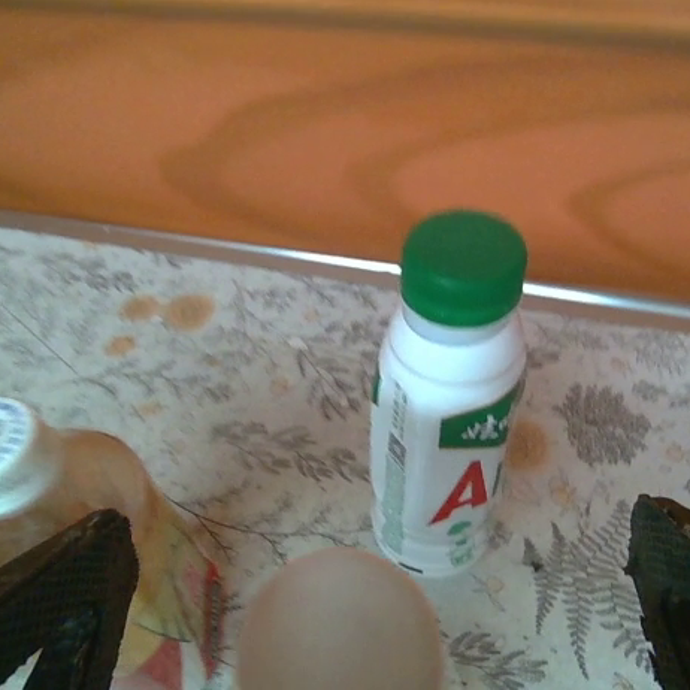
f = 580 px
Question: Viewed in portrait after an anticlockwise quarter-turn, does the white bottle at <450, 435> lie toward the bottom or top?
Answer: top

Question: For someone facing the camera, would it be right to tell them the white bottle at <450, 435> is on their right compared to the pale cap at <338, 623>?
Answer: no

Question: Suppose a leash fixed at the camera lets a toy go as far as the white bottle at <450, 435> at most. Could the toy get to the pale cap at <338, 623>?
Answer: yes

